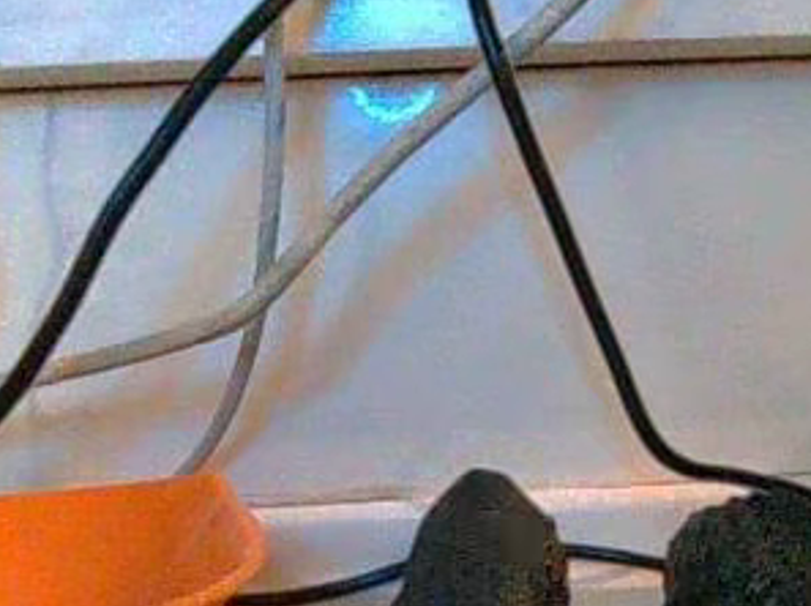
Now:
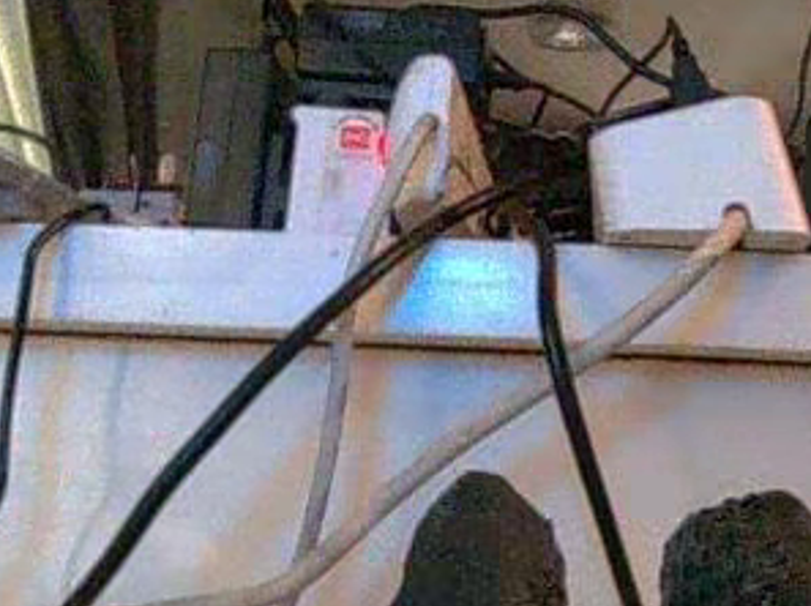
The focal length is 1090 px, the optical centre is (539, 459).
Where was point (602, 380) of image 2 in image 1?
[545, 90]
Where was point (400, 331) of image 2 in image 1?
[330, 48]
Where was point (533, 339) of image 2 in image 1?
[468, 44]
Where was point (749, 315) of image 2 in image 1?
[681, 4]
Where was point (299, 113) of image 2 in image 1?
out of view
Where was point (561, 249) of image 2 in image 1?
out of view
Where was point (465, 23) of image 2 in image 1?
out of view
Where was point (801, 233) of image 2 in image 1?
out of view
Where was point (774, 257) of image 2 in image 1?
out of view
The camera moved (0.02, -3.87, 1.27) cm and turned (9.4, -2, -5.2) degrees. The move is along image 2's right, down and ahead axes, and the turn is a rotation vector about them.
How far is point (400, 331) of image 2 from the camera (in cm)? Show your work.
Same point in image 1: (330, 48)
Lens distortion: small
Without the rotation = (330, 48) rotated by (-9.4, 2, 5.2) degrees = (406, 229)
Parallax in y = 229 - 331 = -102 px
Pixels from centre = 229 - 459 = -230 px
Depth = (focal length * move down - pixels from centre * move ahead) / parallax = (1090 * (-3.87) - (-230) * 1.27) / (-102) = (-4218.3 - (-292.1)) / (-102) = -3926.2 / (-102) = 38.5 cm
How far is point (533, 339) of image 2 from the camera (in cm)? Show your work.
Same point in image 1: (468, 44)
Lens distortion: small
Without the rotation = (468, 44) rotated by (-9.4, 2, 5.2) degrees = (537, 236)
Parallax in y = 236 - 339 = -103 px
Pixels from centre = 236 - 459 = -223 px
Depth = (focal length * move down - pixels from centre * move ahead) / parallax = (1090 * (-3.87) - (-223) * 1.27) / (-103) = (-4218.3 - (-283.21)) / (-103) = -3935.09 / (-103) = 38.2 cm
